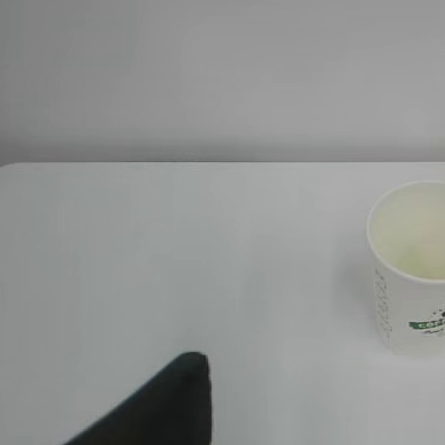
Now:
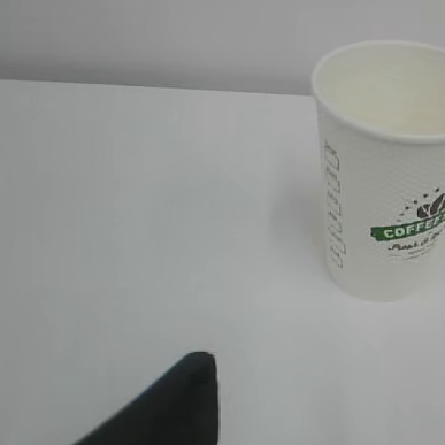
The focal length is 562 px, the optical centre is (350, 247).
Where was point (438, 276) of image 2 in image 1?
out of view
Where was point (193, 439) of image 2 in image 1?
on the gripper
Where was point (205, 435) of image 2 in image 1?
on the gripper
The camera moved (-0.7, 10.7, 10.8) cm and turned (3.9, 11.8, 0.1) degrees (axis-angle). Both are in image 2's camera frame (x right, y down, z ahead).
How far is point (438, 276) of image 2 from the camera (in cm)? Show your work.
Match in image 1: out of view, so can't triangulate
Depth ≈ 36.8 cm
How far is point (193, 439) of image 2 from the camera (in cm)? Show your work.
Match in image 1: it moves with the camera, so can't triangulate
Depth ≈ 9.9 cm
